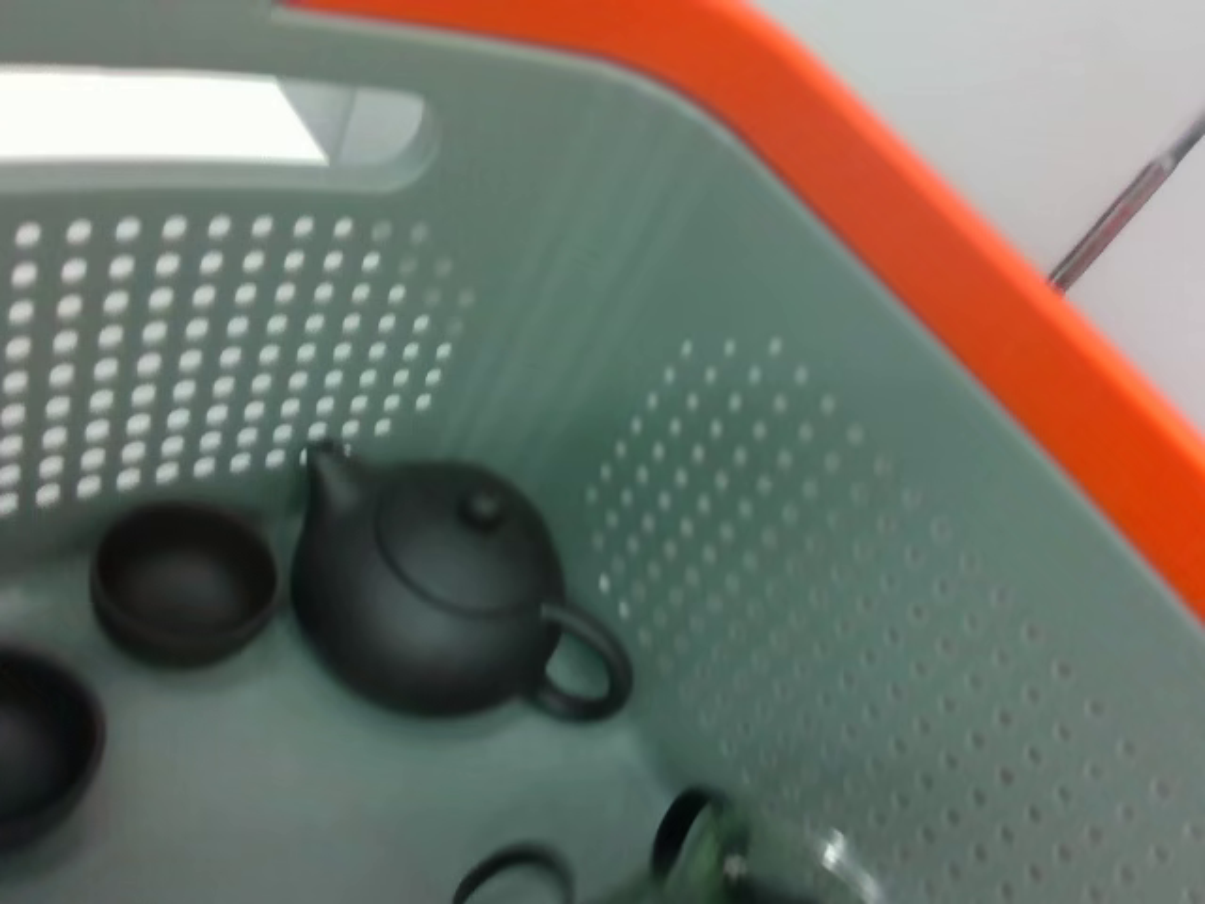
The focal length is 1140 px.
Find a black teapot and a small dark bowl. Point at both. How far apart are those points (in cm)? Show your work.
Black teapot: pixel (428, 579), depth: about 31.1 cm
Small dark bowl: pixel (185, 584), depth: about 31.8 cm
Gap in the image plane: about 6.8 cm
Depth gap = 31.8 - 31.1 = 0.7 cm
Total distance = sqrt(gap in the image plane^2 + depth gap^2) = sqrt(6.8^2 + 0.7^2) = 6.8 cm
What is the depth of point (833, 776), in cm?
30.7
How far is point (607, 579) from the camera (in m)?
0.358
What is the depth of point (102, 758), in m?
0.290
